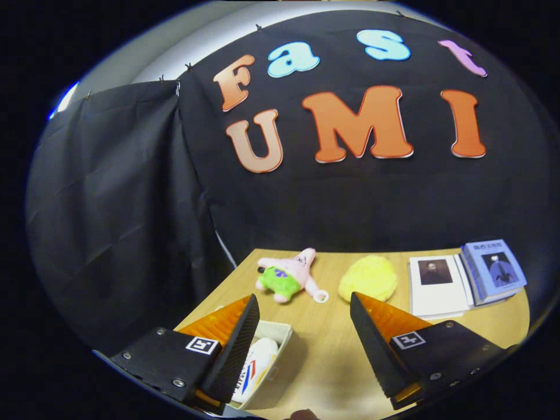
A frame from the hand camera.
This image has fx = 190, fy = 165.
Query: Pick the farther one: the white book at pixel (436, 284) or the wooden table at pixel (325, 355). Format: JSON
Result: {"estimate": "white book"}
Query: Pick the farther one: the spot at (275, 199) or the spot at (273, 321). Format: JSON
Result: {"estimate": "spot at (275, 199)"}
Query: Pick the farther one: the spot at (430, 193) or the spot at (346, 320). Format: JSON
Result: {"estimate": "spot at (430, 193)"}
